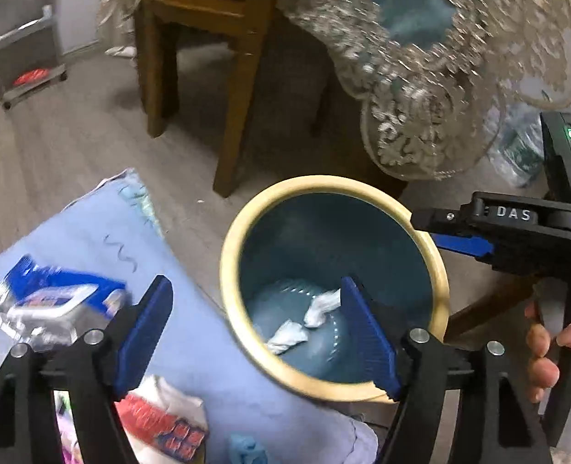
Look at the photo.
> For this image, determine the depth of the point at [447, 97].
About 0.25 m from the camera.
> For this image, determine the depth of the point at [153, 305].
About 0.09 m from the camera.
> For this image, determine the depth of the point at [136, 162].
About 0.65 m from the camera.
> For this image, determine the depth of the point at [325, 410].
About 0.23 m from the camera.
